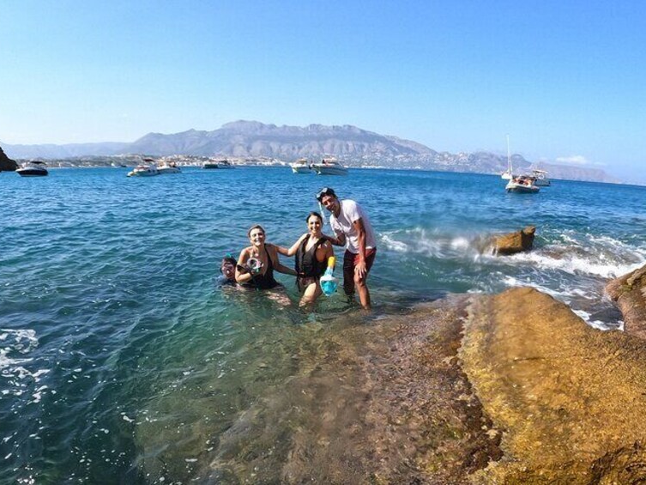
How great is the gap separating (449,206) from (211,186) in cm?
2947

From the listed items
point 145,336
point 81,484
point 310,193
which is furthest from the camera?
point 310,193

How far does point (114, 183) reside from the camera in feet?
179

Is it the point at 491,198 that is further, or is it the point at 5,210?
the point at 491,198

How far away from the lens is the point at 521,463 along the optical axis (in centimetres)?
337

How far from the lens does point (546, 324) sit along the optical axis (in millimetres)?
5180

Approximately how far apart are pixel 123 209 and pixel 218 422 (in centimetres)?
2417

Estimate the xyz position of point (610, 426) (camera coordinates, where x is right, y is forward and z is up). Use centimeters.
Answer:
(240, 327, -154)

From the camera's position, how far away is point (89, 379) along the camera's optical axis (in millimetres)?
5406

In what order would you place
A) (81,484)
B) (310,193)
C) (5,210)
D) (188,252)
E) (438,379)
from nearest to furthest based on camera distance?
(81,484), (438,379), (188,252), (5,210), (310,193)

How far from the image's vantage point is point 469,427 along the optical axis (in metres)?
4.03

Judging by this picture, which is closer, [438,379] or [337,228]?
[438,379]

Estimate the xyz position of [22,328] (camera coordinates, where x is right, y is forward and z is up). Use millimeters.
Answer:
(-5614, 6917, -1602)

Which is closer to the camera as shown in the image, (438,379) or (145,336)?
(438,379)

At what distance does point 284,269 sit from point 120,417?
485 centimetres

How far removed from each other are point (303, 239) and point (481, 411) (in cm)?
502

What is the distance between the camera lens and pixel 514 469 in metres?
3.34

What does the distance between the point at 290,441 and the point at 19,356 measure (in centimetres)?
487

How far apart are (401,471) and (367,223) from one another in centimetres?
487

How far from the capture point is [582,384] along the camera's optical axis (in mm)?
3866

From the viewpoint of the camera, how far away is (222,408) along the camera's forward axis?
4.80m

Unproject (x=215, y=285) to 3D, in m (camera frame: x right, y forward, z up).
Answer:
(-2.76, 9.67, -1.10)

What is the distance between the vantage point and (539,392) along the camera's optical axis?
4.08 meters
